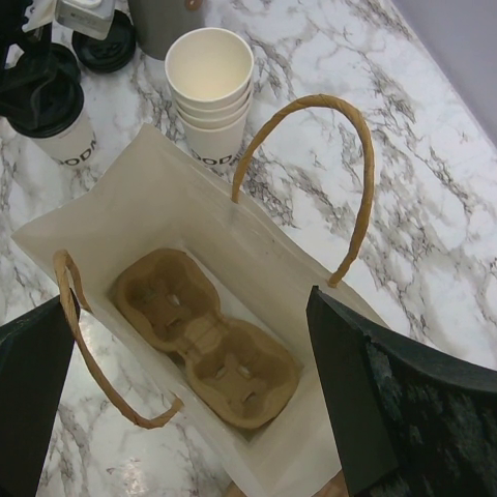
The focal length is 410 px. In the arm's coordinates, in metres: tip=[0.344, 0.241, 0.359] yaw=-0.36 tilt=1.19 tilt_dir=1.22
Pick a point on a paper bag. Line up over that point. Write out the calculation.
Paper bag: at (157, 199)
Where the gripper would land: (210, 356)
Offset right in the image ≈ -0.037 m
Offset up in the image ≈ 0.113 m
Image right, in the arm's axes = (cos(yaw), sin(yaw)) = (cos(-0.36), sin(-0.36)) = (0.936, -0.352)
Image up, in the arm's axes = (-sin(yaw), cos(yaw)) = (0.352, 0.936)
Move = offset right * image right + offset up * image up = -0.037 * (0.936, -0.352) + 0.113 * (0.352, 0.936) = (0.005, 0.119) m
Goal = tip + move = (0.344, 0.241) + (0.005, 0.119) = (0.349, 0.360) m
Distance to move = sqrt(0.005^2 + 0.119^2) = 0.119 m
Lined up already (within 0.02 m)? 0.119 >= 0.02, so no
